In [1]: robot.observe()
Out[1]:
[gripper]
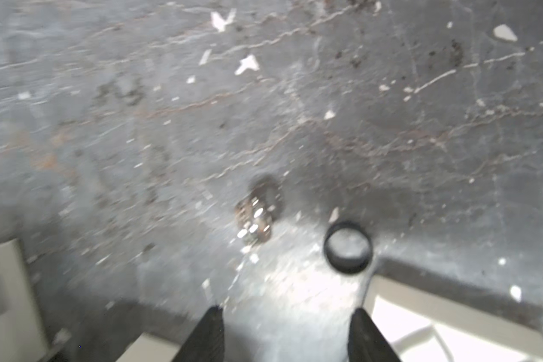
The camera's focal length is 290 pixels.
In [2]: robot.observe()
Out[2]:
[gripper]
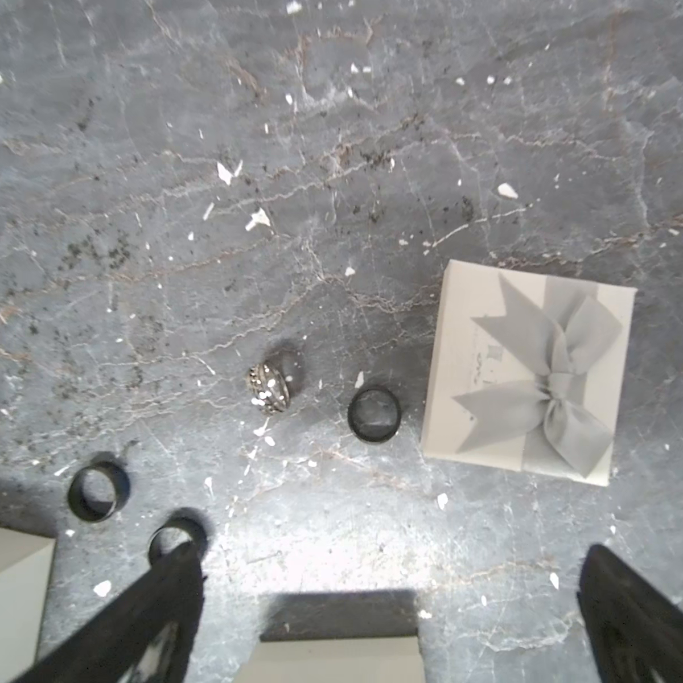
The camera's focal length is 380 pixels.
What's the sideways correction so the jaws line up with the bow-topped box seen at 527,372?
right: 0.051 m

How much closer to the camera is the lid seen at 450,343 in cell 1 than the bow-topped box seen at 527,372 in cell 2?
0.036 m

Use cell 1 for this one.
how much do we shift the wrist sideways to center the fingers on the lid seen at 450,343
right: 0.064 m

